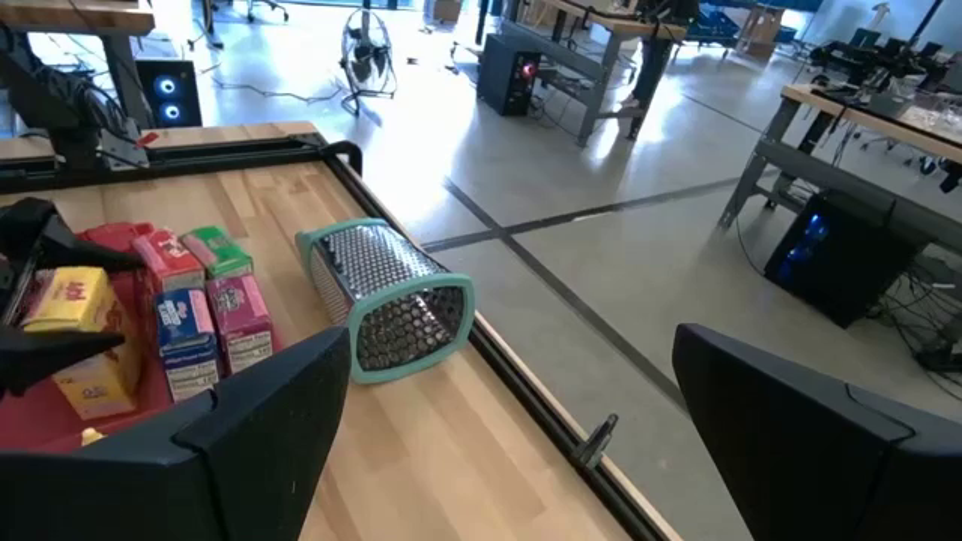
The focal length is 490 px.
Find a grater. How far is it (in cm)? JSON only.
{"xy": [372, 269], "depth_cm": 52.6}
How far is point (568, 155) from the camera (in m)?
3.351
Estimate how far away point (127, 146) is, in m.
0.733
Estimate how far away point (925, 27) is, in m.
2.587
